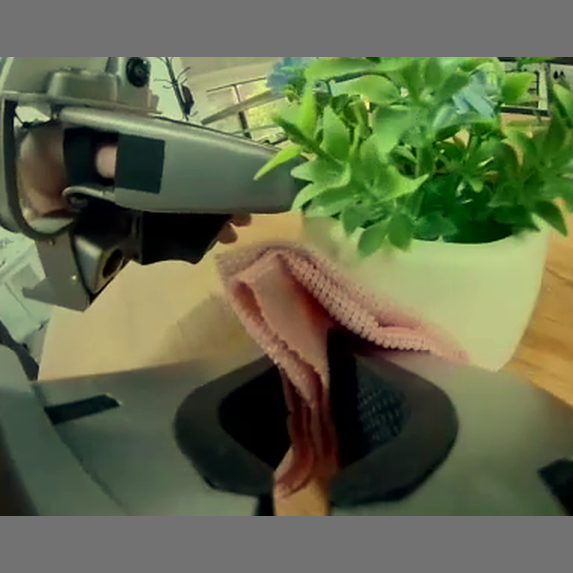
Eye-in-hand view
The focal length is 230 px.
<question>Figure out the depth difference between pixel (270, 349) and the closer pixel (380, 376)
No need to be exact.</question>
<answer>2 centimetres.</answer>
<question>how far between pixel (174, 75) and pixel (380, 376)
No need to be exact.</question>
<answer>256 centimetres.</answer>
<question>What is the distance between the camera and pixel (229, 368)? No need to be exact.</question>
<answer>9 centimetres.</answer>
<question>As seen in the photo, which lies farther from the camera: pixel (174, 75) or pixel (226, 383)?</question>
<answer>Pixel (174, 75).</answer>
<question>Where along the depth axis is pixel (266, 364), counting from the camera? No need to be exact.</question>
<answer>9 centimetres.</answer>
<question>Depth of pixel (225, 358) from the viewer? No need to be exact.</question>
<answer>9 centimetres.</answer>
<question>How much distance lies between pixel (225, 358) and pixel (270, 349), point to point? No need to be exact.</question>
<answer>2 centimetres.</answer>
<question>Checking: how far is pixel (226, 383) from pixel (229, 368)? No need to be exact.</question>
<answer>1 centimetre.</answer>
